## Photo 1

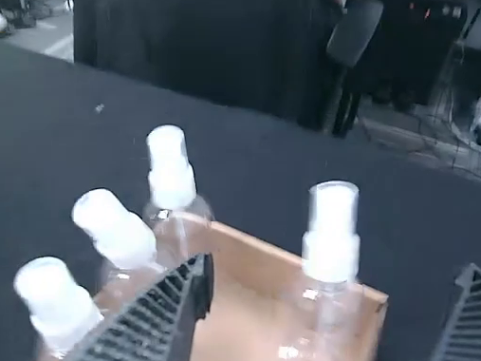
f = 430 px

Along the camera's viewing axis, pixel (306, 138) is 40.9 centimeters out.
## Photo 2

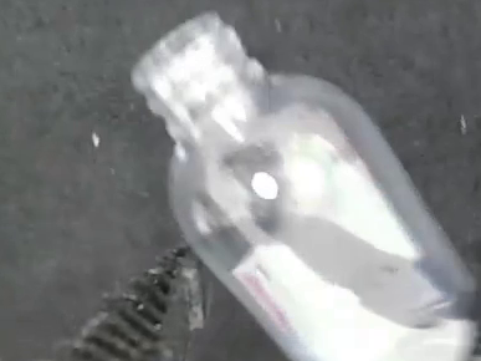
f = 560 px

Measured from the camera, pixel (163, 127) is 12.4 centimeters away.
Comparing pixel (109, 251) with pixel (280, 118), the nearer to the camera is pixel (280, 118).
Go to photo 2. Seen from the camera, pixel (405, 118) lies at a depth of 12.9 centimeters.
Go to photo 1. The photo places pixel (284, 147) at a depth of 40.3 centimeters.
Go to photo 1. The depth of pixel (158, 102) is 45.0 centimeters.
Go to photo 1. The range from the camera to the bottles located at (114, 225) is 19.2 centimeters.
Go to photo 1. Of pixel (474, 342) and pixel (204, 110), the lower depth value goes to pixel (474, 342).
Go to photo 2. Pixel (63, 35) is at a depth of 11.5 centimeters.
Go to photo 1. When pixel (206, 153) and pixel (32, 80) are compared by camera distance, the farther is pixel (32, 80).
